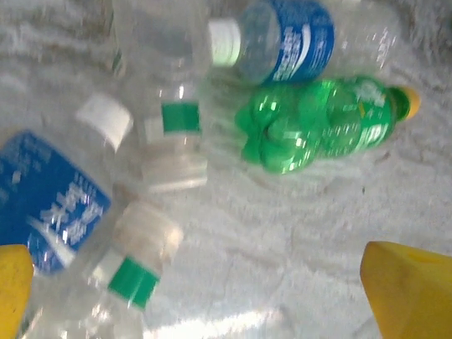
Question: After mirroring the image horizontally, which of the two has the larger x coordinate, the blue label at (28, 198) or the green bottle at (295, 124)?
Answer: the blue label

Question: If the blue label at (28, 198) tows the green bottle at (295, 124) behind it, which way is the pair heading in the image, left or right?
Answer: left

Question: Towing the green bottle at (295, 124) and the blue label at (28, 198) away from the lens together, is the green bottle at (295, 124) the trailing one?
Answer: no

